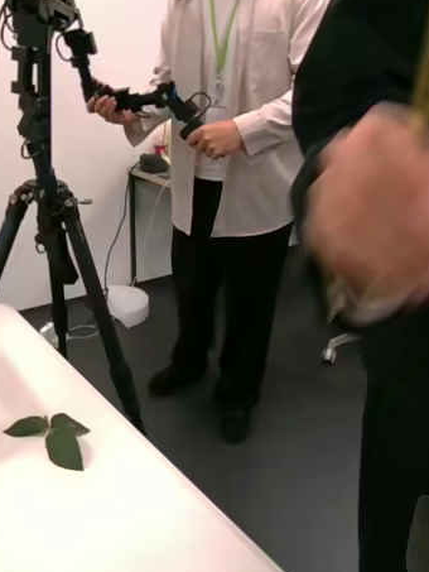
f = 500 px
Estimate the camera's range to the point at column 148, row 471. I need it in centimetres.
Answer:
I'd estimate 61.4 centimetres.
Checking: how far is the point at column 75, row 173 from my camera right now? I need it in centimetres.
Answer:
It's about 230.1 centimetres away.
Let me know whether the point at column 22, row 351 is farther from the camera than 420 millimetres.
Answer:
Yes
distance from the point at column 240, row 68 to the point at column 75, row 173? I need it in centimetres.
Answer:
Somewhere around 128.9 centimetres.
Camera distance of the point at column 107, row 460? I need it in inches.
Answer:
24.7 inches or so.
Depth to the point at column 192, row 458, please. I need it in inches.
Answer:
I'd estimate 65.9 inches.
